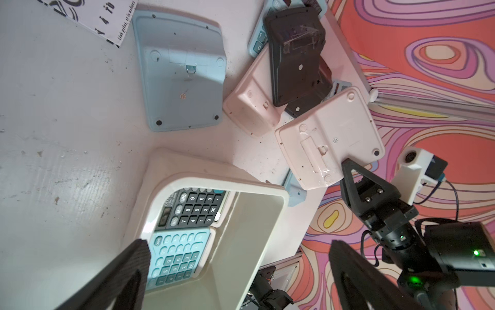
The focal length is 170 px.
How far does the arm still need to advance before the fingertips are even with the black calculator at column 191, row 207?
Answer: 0.163 meters.
Relative to my fingertips, how far to the side is the black calculator at column 191, row 207?
Answer: 0.098 meters left.
